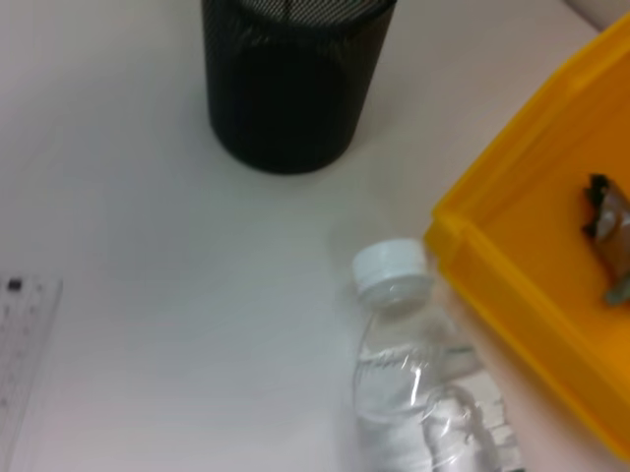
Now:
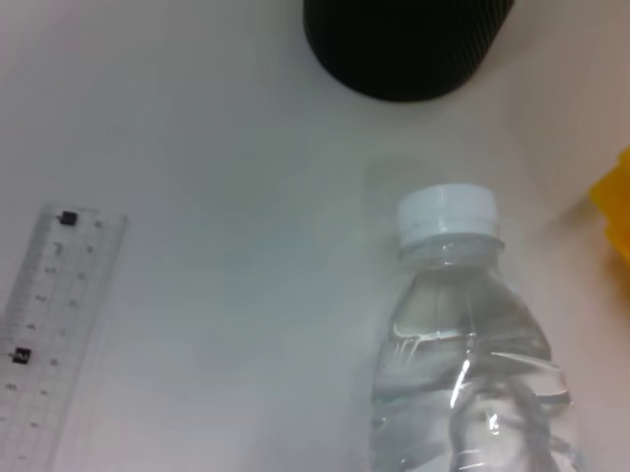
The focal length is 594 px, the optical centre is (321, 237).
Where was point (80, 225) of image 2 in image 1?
[24, 289]
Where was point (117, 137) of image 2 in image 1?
[55, 215]
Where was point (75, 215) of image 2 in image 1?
[20, 281]
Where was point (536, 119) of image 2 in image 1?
[397, 184]
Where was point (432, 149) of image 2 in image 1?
[316, 212]
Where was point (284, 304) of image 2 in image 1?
[197, 343]
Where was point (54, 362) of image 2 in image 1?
[4, 402]
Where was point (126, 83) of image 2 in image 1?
[62, 171]
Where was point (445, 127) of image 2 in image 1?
[325, 193]
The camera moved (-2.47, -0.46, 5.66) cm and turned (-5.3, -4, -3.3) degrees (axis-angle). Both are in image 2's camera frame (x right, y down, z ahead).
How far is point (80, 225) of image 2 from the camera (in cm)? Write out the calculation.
In image 1: (24, 289)
Lens distortion: small
With the camera's turn undone = (24, 289) rotated by (5.3, 4, 3.3) degrees = (74, 218)
Disparity in y = 218 - 225 = -7 px, too small to triangulate
Depth by eye ≈ 21.6 cm
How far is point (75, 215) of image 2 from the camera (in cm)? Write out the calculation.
In image 1: (20, 281)
Lens distortion: small
With the camera's turn undone = (20, 281) rotated by (5.3, 4, 3.3) degrees = (70, 210)
Disparity in x = 70 - 75 = -5 px, too small to triangulate
Depth by eye ≈ 21.7 cm
